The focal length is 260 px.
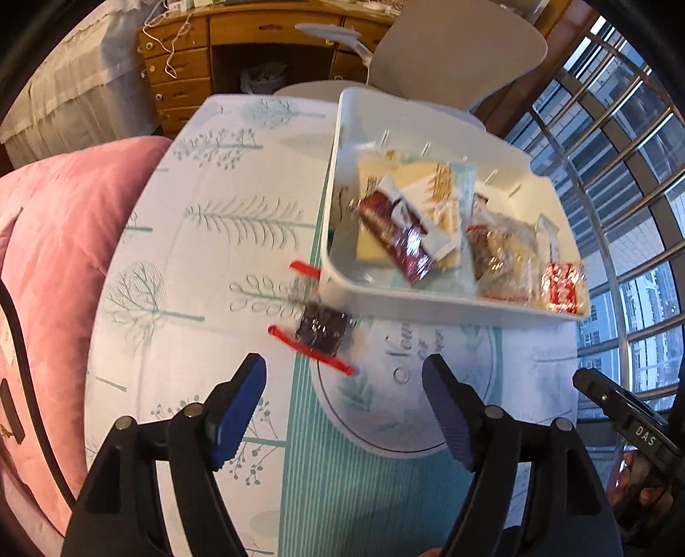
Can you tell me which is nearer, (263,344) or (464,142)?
(263,344)

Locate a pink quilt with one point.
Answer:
(56, 240)

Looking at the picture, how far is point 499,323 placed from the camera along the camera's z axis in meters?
0.23

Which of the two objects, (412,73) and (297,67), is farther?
(297,67)

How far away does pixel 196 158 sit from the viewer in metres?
0.27

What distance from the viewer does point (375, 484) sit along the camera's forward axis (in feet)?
0.63

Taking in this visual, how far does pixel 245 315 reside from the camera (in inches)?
8.82

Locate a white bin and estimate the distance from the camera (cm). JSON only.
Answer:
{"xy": [433, 305], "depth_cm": 18.2}

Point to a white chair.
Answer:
(450, 47)

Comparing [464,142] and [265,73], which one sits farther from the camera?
[265,73]

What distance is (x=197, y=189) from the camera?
0.842ft

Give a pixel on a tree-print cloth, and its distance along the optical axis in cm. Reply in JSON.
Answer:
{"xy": [223, 223], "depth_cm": 25.0}

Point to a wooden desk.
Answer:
[240, 52]

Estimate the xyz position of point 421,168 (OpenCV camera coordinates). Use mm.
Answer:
(74, -111, 214)

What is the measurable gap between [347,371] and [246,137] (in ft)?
1.04

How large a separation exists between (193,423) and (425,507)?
10.03 inches

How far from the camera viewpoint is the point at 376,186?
20.4 cm

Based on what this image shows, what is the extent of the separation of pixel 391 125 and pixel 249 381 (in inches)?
12.63

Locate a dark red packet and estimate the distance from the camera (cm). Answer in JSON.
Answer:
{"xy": [398, 234], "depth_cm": 18.7}

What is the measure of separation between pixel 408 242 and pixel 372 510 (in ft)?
0.80

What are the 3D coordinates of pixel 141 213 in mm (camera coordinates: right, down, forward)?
(-231, -89, 233)

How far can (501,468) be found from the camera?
0.05 m

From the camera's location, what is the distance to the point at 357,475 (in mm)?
194
